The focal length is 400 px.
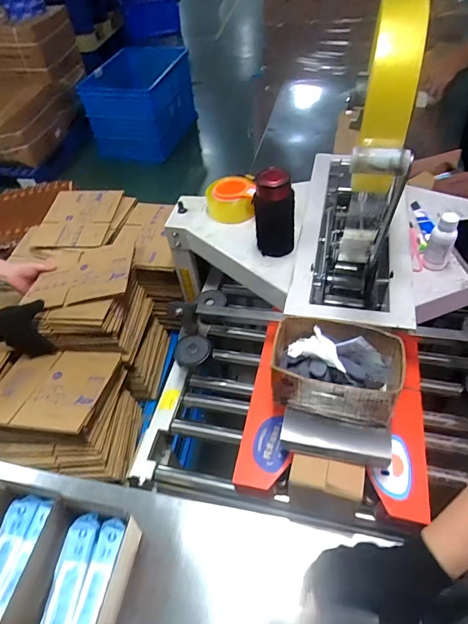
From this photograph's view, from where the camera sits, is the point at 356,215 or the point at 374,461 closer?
the point at 374,461

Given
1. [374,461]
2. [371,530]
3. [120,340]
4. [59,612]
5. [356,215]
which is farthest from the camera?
[120,340]

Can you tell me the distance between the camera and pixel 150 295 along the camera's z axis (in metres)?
1.188

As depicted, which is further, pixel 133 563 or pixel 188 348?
pixel 188 348

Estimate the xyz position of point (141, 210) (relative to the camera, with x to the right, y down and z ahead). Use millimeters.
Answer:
(-293, -324, 1272)

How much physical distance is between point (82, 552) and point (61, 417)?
31.7 cm

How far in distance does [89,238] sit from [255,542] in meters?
0.960

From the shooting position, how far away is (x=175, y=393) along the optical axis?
0.857 m

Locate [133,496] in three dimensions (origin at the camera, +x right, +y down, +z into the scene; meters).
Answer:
(-0.177, 0.324, 0.703)

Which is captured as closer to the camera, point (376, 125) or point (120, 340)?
point (376, 125)

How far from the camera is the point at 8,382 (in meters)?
0.927

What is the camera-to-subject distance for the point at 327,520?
2.294 feet

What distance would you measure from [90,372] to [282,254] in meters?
0.521

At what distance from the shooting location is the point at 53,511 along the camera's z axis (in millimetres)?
599

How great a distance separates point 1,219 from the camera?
1.902 meters

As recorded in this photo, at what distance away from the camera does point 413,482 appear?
2.115ft

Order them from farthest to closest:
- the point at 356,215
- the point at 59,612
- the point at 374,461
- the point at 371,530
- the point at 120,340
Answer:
the point at 120,340
the point at 356,215
the point at 371,530
the point at 374,461
the point at 59,612

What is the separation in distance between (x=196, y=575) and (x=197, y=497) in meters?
0.127

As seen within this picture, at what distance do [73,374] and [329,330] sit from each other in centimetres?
60.4

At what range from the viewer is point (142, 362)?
1.081 metres

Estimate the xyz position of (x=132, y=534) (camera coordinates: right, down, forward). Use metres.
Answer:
(-0.163, 0.355, 0.640)

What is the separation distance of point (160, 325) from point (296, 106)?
5.349 feet

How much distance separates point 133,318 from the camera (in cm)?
106.0
